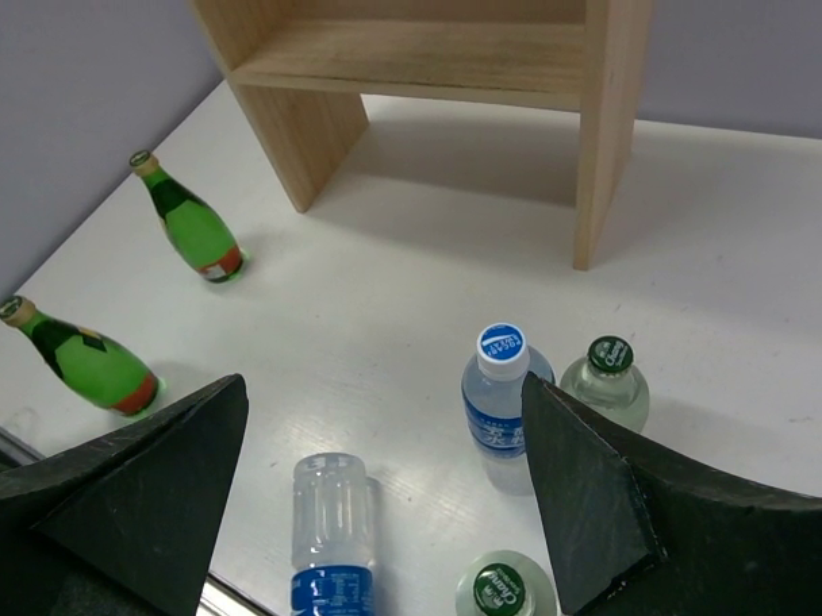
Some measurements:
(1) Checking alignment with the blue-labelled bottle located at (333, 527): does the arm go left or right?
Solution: Left, no doubt.
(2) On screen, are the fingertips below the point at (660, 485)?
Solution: No.
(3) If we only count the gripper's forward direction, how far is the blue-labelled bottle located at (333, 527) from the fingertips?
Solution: Roughly 6.9 centimeters ahead of the tips.
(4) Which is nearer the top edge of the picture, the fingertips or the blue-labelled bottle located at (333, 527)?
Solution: The fingertips are nearer the top of the picture than the blue-labelled bottle located at (333, 527).
